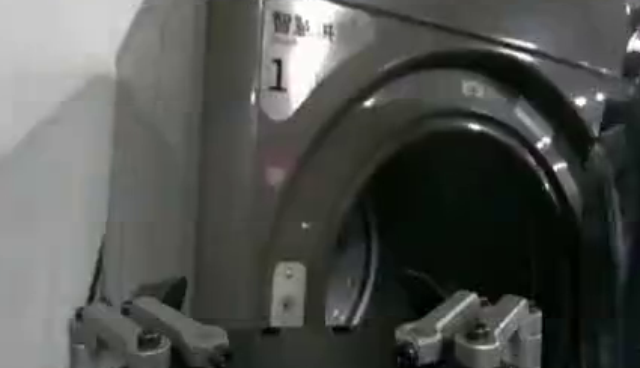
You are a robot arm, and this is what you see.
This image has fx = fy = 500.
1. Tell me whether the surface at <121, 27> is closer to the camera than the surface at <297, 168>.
No.
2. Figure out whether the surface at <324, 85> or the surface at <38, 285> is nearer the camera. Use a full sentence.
Of the surface at <38, 285> and the surface at <324, 85>, the one in front from the camera's view is the surface at <324, 85>.
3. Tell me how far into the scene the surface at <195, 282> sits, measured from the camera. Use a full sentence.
The surface at <195, 282> lies at roughly 17.3 in from the camera.
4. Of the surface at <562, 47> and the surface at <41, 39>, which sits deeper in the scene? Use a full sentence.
Comparing the surface at <562, 47> with the surface at <41, 39>, the object at greater depth is the surface at <41, 39>.
